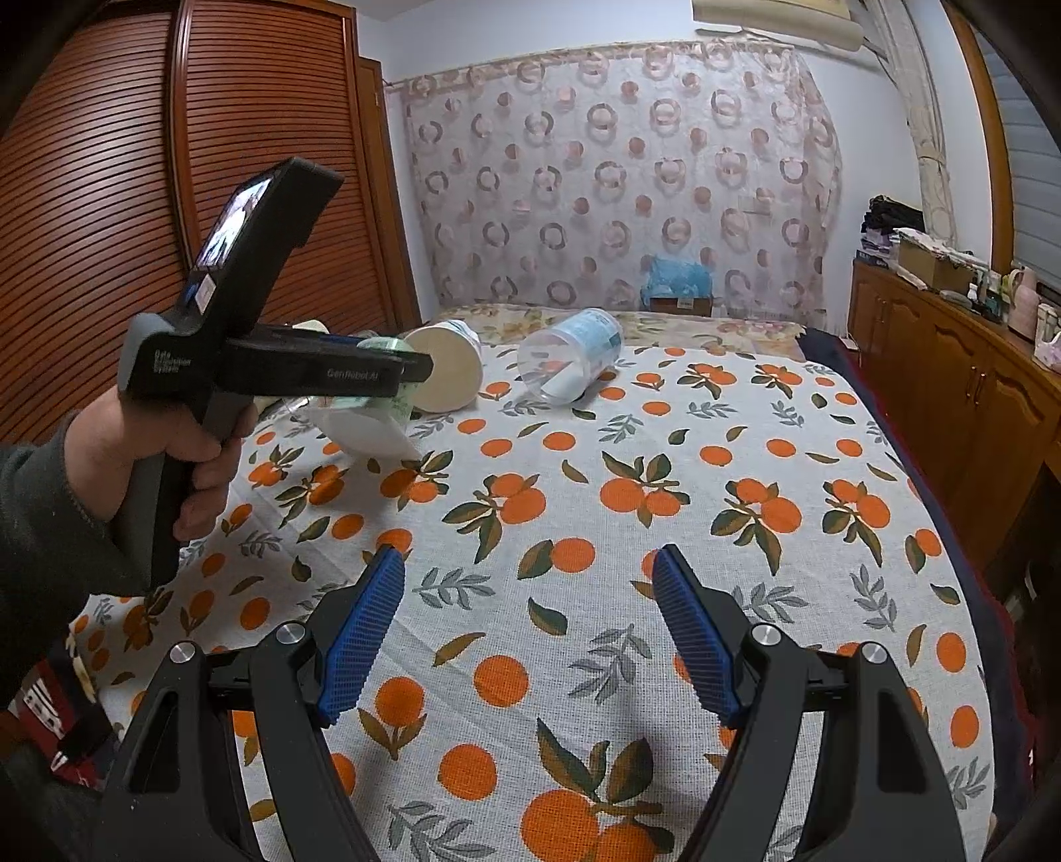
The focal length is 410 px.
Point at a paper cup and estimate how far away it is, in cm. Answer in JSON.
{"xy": [451, 342], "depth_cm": 29.8}
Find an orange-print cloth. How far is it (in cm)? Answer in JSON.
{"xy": [528, 717], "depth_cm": 12.3}
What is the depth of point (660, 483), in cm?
22.1
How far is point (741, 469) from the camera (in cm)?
22.1
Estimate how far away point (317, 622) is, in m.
0.077
